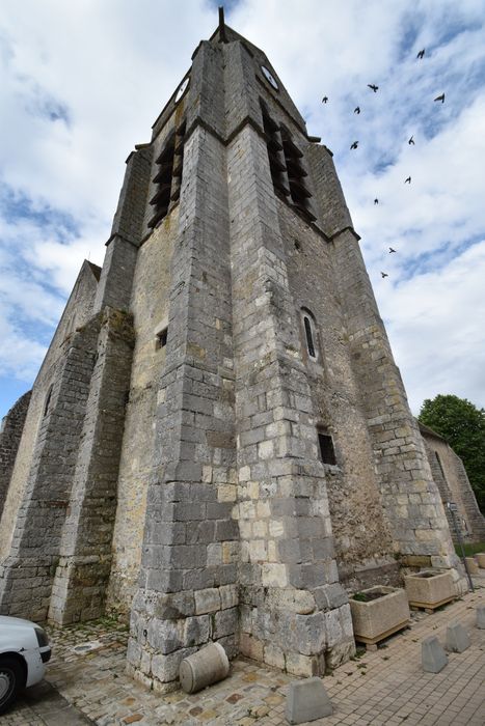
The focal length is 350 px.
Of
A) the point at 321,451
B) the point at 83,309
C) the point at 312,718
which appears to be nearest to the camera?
the point at 312,718

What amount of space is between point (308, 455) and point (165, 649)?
8.39 feet

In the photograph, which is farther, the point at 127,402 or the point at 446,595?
the point at 127,402

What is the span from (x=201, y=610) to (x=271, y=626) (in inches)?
31.1

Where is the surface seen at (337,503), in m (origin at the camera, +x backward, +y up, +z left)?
(-5.89, -2.40, -1.61)

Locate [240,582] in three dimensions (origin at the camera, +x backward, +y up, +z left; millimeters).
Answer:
(-4297, -2726, 26)

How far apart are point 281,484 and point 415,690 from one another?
2.14m

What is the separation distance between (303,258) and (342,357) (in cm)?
266

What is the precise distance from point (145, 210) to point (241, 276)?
7455 mm

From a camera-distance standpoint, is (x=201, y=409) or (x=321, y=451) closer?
(x=201, y=409)

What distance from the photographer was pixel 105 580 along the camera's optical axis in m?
6.35

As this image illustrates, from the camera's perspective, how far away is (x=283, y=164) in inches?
388

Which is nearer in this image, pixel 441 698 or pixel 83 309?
pixel 441 698

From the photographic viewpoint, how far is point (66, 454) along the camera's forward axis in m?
7.44

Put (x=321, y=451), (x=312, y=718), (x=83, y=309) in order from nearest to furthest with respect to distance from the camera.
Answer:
(x=312, y=718) → (x=321, y=451) → (x=83, y=309)

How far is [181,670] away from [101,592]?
366cm

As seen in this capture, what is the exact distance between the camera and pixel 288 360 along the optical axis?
5020 millimetres

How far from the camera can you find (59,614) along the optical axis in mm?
5836

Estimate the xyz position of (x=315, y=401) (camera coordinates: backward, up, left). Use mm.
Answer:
(-6527, -734, -1371)

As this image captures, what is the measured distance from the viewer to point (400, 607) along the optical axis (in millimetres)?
4727

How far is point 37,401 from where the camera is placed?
39.8 feet

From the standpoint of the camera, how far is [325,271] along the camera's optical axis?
9.55m

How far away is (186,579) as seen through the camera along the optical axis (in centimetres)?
385
